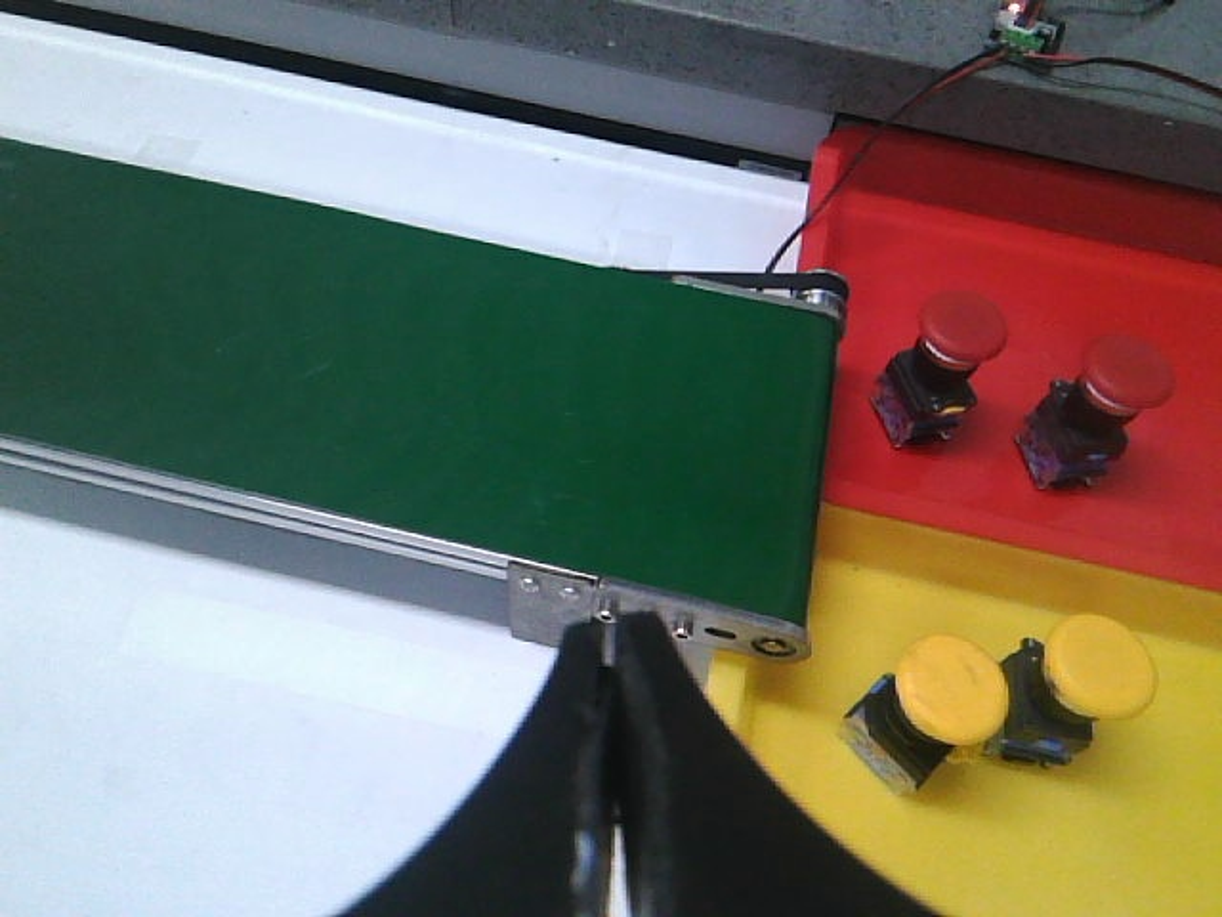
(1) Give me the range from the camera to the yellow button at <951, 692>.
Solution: It's roughly 0.323 metres from the lens.
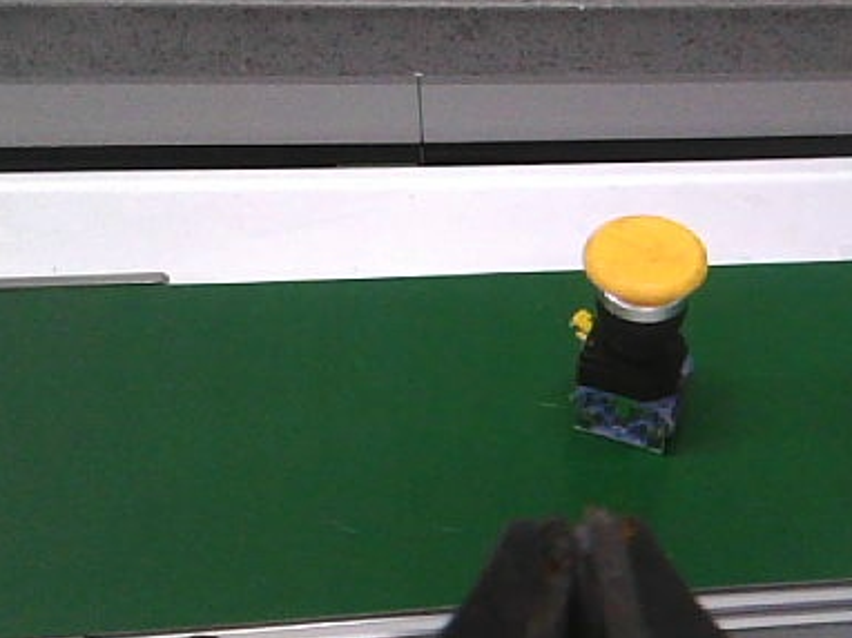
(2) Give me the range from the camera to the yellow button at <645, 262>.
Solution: It's roughly 0.328 metres from the lens.
